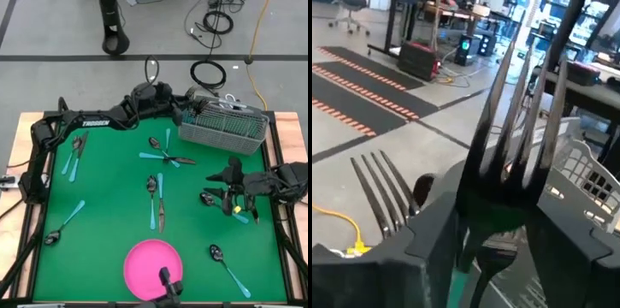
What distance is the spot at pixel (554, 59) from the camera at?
94.9 cm

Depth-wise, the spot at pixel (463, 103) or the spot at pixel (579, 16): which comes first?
The spot at pixel (579, 16)

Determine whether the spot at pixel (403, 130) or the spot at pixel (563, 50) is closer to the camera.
The spot at pixel (563, 50)

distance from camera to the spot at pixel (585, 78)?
91.4 cm

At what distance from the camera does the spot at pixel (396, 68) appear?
363.1 cm

